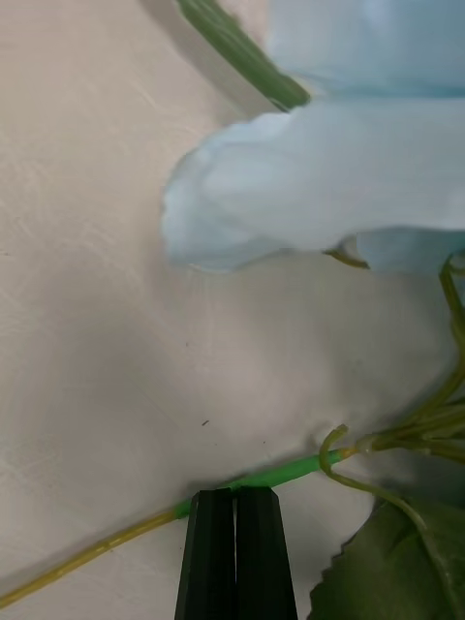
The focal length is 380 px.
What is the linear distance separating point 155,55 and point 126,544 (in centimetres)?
12.8

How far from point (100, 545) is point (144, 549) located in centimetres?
1.3

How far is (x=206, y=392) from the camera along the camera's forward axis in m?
0.099

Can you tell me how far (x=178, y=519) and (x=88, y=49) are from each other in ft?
0.396

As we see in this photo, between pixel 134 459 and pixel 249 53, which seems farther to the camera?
pixel 134 459

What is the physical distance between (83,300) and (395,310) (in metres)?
0.078

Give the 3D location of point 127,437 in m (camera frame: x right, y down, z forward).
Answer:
(-0.027, 0.034, 0.101)

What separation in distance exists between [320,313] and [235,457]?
0.046 metres

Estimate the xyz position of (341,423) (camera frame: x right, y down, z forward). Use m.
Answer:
(0.031, 0.031, 0.104)

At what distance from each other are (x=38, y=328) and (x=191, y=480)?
0.058 metres

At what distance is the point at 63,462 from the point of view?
0.337ft

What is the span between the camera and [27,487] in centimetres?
10.4

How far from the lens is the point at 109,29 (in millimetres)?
81

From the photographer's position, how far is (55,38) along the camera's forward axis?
0.081 m

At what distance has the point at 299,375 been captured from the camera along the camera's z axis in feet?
0.328

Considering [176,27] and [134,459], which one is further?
[134,459]

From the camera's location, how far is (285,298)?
9.4cm

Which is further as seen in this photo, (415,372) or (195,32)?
(415,372)

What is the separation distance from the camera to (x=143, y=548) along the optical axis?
0.110 metres

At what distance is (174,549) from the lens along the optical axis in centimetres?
11.1

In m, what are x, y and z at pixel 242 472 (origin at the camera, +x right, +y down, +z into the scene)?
(0.004, 0.045, 0.106)
